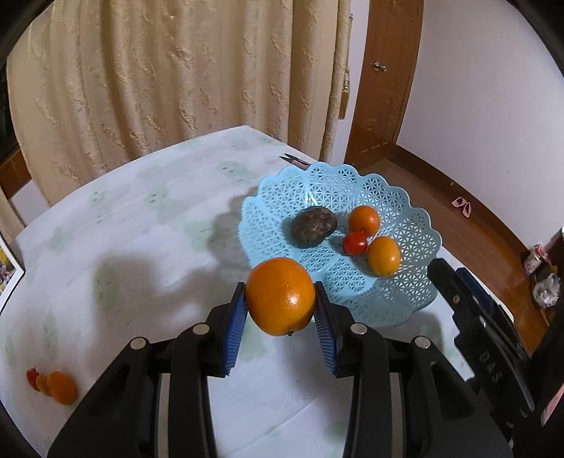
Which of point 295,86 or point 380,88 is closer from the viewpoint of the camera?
point 295,86

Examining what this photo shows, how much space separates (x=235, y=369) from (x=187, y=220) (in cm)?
19.5

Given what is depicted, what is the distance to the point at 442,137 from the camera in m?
1.534

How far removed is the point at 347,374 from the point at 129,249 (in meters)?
0.276

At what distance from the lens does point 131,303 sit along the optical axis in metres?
0.184

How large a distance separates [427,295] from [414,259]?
66 millimetres

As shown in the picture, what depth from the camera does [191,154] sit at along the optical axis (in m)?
0.389

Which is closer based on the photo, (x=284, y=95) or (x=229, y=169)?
(x=229, y=169)

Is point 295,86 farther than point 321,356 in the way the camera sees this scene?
Yes

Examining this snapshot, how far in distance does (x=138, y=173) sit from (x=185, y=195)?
0.149m

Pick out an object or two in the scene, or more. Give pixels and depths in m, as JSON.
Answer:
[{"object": "table", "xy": [141, 240], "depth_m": 0.243}, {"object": "blue basket", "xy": [416, 254], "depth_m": 0.210}]

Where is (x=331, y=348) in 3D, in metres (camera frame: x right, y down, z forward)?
(0.020, 0.045, 0.074)

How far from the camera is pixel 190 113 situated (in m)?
0.507

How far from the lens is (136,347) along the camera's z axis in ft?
0.200

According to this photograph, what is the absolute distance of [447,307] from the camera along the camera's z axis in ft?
0.635

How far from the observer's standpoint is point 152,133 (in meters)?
0.554

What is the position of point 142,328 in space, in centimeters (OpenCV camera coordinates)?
(-13.6, 9.5, 16.9)

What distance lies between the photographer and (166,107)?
0.504 m
